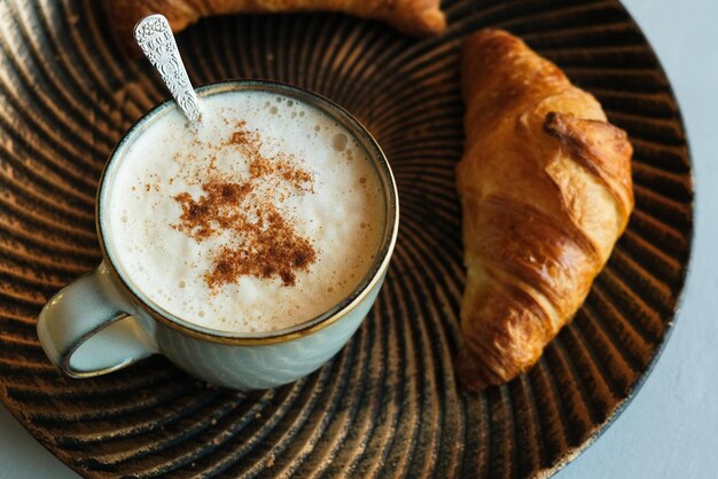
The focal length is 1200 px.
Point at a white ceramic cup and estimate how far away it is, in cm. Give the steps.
Position in the image: (207, 355)
Edges: (48, 355), (396, 221)
Size in pixels = √((396 − 48)² + (355 − 221)²) = 373 px
Real size ≈ 11.4 cm
Distance from the camera = focal length × real size / size in pixels = 1200 × 11.4 / 373 = 36.7 cm
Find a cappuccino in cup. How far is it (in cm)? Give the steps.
Position in the image: (246, 212)
Edges: (99, 219), (385, 207)
Size in pixels = √((385 − 99)² + (219 − 207)²) = 286 px
Real size ≈ 9.1 cm
Distance from the camera = focal length × real size / size in pixels = 1200 × 9.1 / 286 = 38.2 cm
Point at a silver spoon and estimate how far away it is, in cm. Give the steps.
Position in the image: (168, 62)
Edges: (145, 17), (197, 122)
Size in pixels = √((197 − 145)² + (122 − 17)²) = 117 px
Real size ≈ 3.7 cm
Distance from the camera = focal length × real size / size in pixels = 1200 × 3.7 / 117 = 37.9 cm
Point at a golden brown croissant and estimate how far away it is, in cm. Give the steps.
Position in the image: (531, 205)
Edges: (517, 374), (538, 57)
Size in pixels = √((538 − 517)² + (374 − 57)²) = 318 px
Real size ≈ 11.3 cm
Distance from the camera = focal length × real size / size in pixels = 1200 × 11.3 / 318 = 42.6 cm
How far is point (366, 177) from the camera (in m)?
0.388
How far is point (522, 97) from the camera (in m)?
0.448
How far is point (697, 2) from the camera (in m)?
0.538
